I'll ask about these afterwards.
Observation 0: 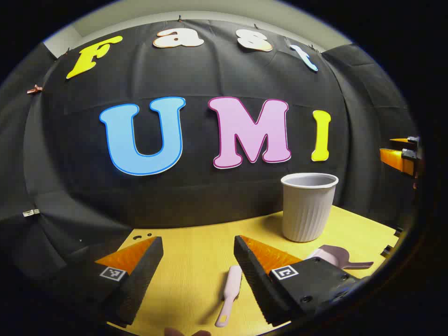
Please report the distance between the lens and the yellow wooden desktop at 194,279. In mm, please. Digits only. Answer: 270
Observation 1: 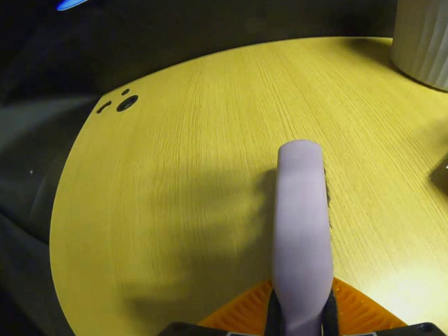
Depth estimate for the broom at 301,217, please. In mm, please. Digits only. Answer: 114
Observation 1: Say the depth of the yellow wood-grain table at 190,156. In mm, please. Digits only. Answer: 267
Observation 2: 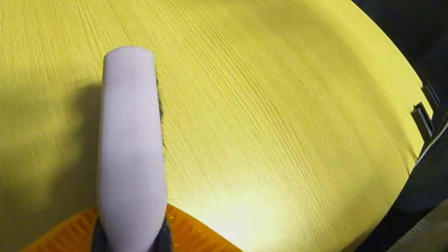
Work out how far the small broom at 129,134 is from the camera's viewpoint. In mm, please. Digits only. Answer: 118
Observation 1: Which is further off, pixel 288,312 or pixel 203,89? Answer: pixel 203,89
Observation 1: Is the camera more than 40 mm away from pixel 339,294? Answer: yes
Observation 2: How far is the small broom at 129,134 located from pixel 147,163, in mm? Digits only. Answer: 19
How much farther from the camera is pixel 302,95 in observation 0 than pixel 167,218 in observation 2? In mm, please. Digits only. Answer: 390
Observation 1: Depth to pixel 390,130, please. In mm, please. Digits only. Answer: 202
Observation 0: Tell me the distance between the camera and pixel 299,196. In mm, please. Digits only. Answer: 372
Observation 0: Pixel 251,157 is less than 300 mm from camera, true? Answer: no
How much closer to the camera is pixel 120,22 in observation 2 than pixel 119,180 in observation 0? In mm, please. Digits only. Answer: 154
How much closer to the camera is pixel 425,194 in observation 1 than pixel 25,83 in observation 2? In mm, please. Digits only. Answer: 23
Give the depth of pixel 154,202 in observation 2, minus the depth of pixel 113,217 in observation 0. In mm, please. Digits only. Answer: -301
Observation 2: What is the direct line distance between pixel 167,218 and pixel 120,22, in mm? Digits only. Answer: 235
